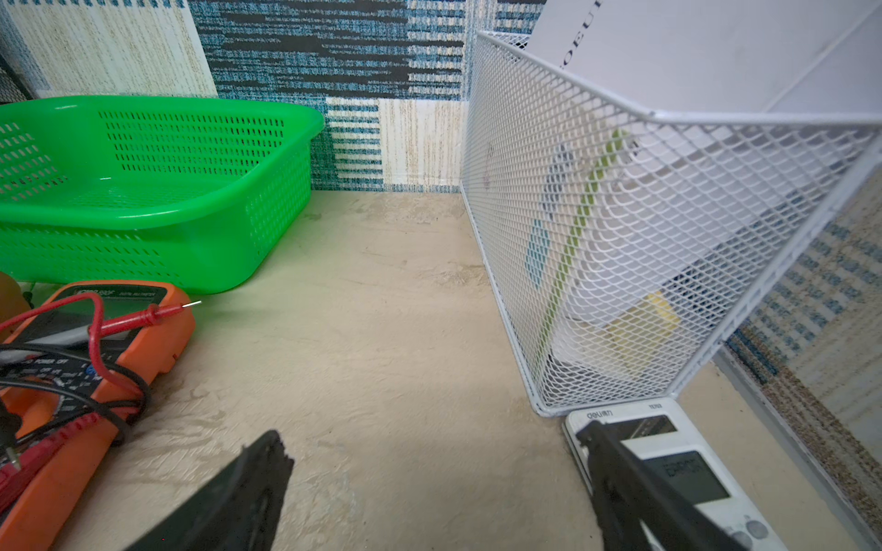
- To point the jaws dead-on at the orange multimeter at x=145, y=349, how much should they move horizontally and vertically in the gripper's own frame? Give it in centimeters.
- The gripper should go 18.5cm to the left and 4.0cm down.
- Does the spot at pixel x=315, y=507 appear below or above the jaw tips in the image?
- In the image, the spot at pixel x=315, y=507 is below the jaw tips.
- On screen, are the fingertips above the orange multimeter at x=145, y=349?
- No.
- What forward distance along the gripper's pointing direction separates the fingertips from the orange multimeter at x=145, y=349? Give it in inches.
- I'd say 3.6in.
